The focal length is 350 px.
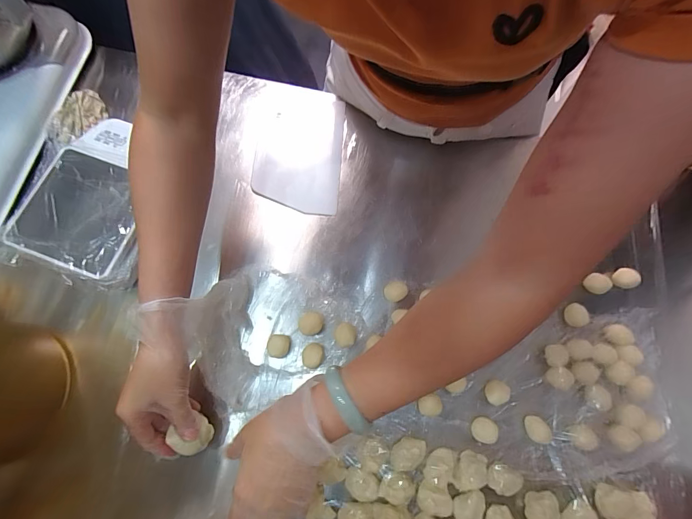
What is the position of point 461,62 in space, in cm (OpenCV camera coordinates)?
(8.2, -14.0, 25.2)

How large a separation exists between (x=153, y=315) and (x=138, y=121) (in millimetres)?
185

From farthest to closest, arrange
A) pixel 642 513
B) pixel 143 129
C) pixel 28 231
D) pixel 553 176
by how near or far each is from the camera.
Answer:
1. pixel 28 231
2. pixel 642 513
3. pixel 143 129
4. pixel 553 176

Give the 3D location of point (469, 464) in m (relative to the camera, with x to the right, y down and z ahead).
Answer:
(0.140, 0.234, 0.404)

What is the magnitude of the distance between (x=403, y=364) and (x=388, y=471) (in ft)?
0.677

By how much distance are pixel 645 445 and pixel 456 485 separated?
235 millimetres

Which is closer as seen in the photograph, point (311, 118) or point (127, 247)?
point (127, 247)

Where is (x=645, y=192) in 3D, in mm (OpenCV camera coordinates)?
(164, -37, 195)

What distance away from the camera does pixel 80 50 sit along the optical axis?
0.571 meters

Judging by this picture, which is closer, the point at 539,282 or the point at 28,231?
the point at 539,282

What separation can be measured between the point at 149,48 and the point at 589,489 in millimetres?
641

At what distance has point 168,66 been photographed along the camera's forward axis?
1.004ft

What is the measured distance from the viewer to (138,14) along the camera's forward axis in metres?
0.280

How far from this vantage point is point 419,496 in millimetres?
400

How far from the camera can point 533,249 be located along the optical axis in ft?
0.720

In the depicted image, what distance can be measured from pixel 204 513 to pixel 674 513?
54.7 centimetres

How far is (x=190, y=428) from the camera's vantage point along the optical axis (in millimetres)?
365

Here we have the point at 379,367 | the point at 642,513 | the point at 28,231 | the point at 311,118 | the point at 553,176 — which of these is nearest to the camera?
the point at 553,176

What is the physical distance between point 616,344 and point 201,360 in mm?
510

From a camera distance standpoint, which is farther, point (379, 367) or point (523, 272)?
point (379, 367)

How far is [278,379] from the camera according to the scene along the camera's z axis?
0.438m

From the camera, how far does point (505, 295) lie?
0.777ft

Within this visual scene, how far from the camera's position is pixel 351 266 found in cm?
48.3
